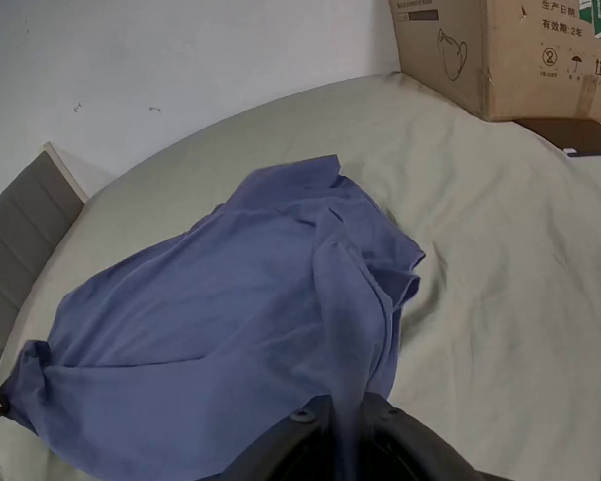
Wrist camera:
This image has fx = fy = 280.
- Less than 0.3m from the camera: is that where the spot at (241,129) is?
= nope
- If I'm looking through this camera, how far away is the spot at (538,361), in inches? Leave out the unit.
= 6.2
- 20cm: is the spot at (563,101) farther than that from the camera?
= yep
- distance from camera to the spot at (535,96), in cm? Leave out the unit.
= 38.3
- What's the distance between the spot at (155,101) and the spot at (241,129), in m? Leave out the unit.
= 0.478
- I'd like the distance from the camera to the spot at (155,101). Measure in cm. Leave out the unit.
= 89.7
